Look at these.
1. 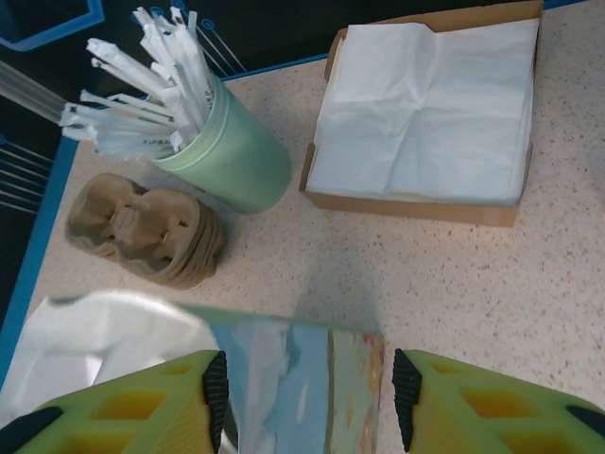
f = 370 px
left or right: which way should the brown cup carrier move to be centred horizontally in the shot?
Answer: Right.
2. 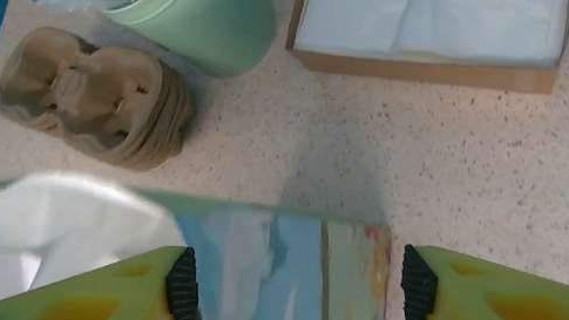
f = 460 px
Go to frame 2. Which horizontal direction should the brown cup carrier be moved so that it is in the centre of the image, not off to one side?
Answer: Right.
